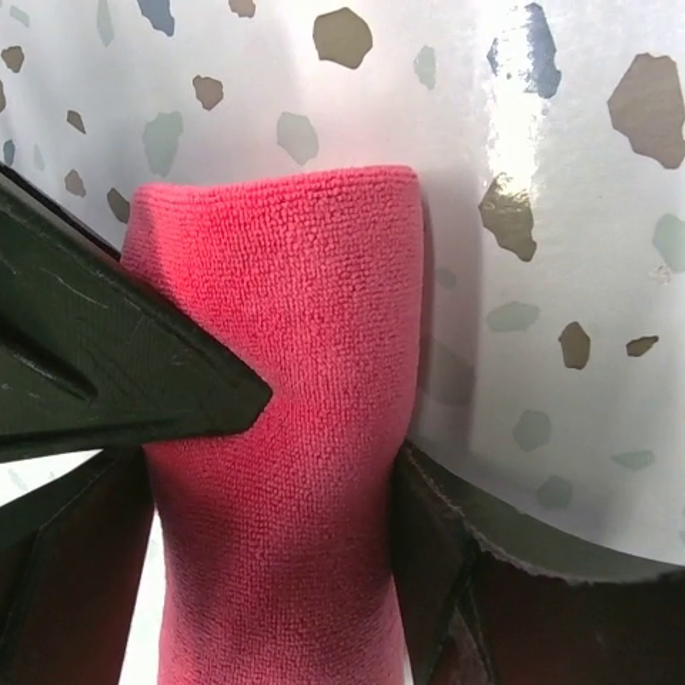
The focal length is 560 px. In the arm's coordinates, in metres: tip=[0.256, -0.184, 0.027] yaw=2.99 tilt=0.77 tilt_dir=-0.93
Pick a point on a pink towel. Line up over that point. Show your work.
Pink towel: pixel (300, 270)
Where the gripper would land: (268, 438)
Gap right in the image ≈ 0.023 m
Gap up in the image ≈ 0.051 m
Image right, in the arm's axes = (cos(yaw), sin(yaw)) = (cos(2.99), sin(2.99)) = (-0.989, 0.151)
Image up, in the arm's axes = (-sin(yaw), cos(yaw)) = (-0.151, -0.989)
Move = gap right × image right + gap up × image up = 0.023 × (-0.989, 0.151) + 0.051 × (-0.151, -0.989) = (-0.030, -0.047) m
Target = tip + move = (0.256, -0.184) + (-0.030, -0.047) = (0.226, -0.231) m
Length of the move = √((-0.030)² + (-0.047)²) = 0.056 m
Lined up already (within 0.02 m)? 0.056 ≥ 0.02, so no
